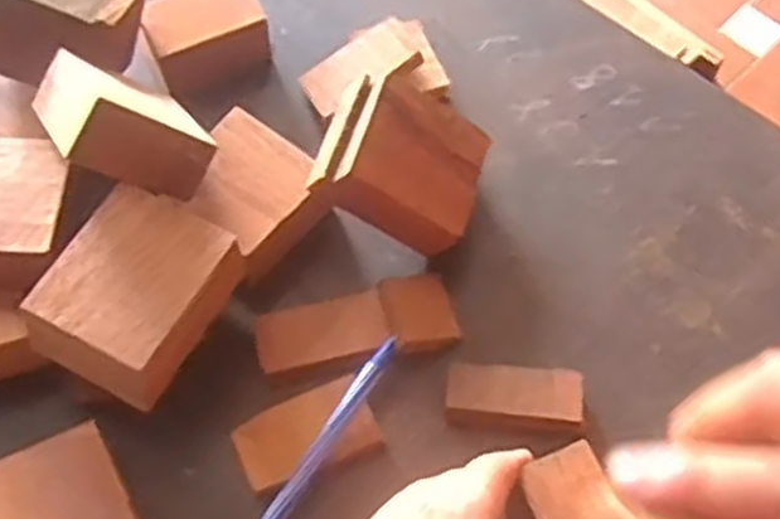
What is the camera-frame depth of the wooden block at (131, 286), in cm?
37.6
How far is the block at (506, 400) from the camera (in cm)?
39.3
